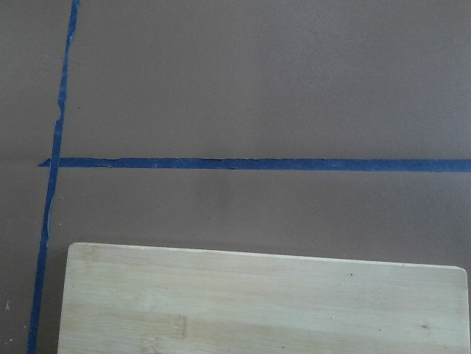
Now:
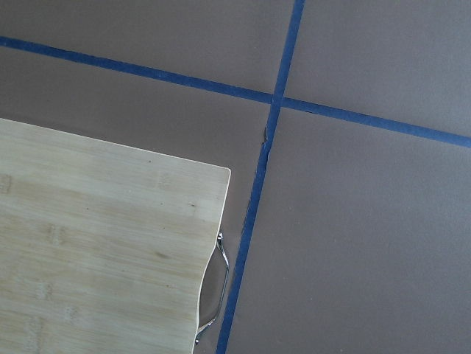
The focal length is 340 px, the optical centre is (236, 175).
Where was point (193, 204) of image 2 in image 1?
[424, 325]
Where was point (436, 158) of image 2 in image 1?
out of view
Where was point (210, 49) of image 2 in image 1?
[390, 122]
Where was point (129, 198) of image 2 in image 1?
[335, 327]
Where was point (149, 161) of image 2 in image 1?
[350, 273]
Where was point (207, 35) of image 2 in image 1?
[381, 107]
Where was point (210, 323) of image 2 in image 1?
out of view
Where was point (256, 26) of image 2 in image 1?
[441, 84]
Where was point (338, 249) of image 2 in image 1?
out of view
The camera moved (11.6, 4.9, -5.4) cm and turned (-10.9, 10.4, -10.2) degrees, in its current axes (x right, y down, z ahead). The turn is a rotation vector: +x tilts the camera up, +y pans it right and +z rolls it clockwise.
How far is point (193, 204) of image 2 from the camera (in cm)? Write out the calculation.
In image 1: (424, 325)
Lens distortion: small
Corrected for the turn = (424, 325) rotated by (10.9, -10.4, 10.2) degrees = (321, 267)
Disparity in x = 321 - 193 = 128 px
Pixels from centre = 321 - 236 = 85 px
Depth = (focal length * move right - pixels from centre * move ahead) / disparity = (340 * 11.6 - 85 * (-5.4)) / 128 = (3944 - (-459)) / 128 = 4403 / 128 = 34.4 cm
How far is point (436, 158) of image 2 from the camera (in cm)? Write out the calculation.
In image 1: out of view, so can't triangulate
Depth by eye ~ 35.0 cm
